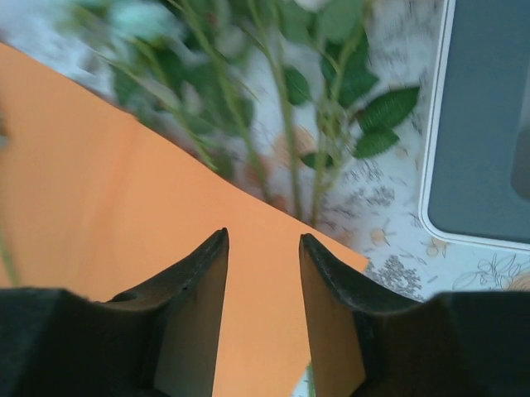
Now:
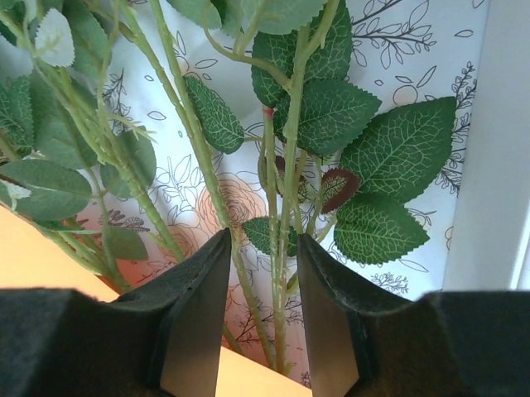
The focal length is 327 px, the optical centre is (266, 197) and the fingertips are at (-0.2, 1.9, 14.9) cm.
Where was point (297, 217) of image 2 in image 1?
[333, 148]
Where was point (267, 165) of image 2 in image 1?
[320, 116]
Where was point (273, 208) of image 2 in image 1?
[319, 144]
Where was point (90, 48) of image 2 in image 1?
[239, 49]
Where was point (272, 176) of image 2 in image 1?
[321, 122]
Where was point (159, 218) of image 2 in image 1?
[250, 148]
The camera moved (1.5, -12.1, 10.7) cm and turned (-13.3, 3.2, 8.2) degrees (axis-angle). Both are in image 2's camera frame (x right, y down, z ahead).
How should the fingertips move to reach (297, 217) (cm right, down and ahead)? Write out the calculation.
Same point in image 1: (333, 148)
Lens distortion: small
Corrected for the turn = (333, 148) rotated by (13.3, -3.2, -8.2) degrees = (304, 59)
Disparity in y = 59 - 217 = -158 px
Pixels from centre = 59 - 197 = -138 px
Depth = (focal length * move down - pixels from centre * move ahead) / disparity = (327 * (-12.1) - (-138) * 10.7) / (-158) = (-3956.7 - (-1476.6)) / (-158) = -2480.1 / (-158) = 15.7 cm
Right of the camera = (x - centre x) * depth / focal length = (297 - 266) * 15.7 / 327 = 1.5 cm
Down from the camera = (y - centre y) * depth / focal length = (217 - 197) * 15.7 / 327 = 1.0 cm
From the fingertips = (right, down, depth) - fingertips = (1.5, 1.0, 15.7) - (-0.2, 1.9, 14.9) = (1.7, -0.9, 0.8) cm
Between the fingers? maybe
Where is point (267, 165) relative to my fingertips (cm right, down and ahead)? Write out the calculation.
Same point in image 1: (320, 116)
Lens distortion: small
Corrected for the turn = (320, 116) rotated by (13.3, -3.2, -8.2) degrees = (287, 24)
Disparity in y = 24 - 165 = -141 px
Pixels from centre = 24 - 197 = -173 px
Depth = (focal length * move down - pixels from centre * move ahead) / disparity = (327 * (-12.1) - (-173) * 10.7) / (-141) = (-3956.7 - (-1851.1)) / (-141) = -2105.6 / (-141) = 14.9 cm
Right of the camera = (x - centre x) * depth / focal length = (267 - 266) * 14.9 / 327 = 0.0 cm
Down from the camera = (y - centre y) * depth / focal length = (165 - 197) * 14.9 / 327 = -1.5 cm
From the fingertips = (right, down, depth) - fingertips = (0.0, -1.5, 14.9) - (-0.2, 1.9, 14.9) = (0.2, -3.4, 0.0) cm
Between the fingers? no
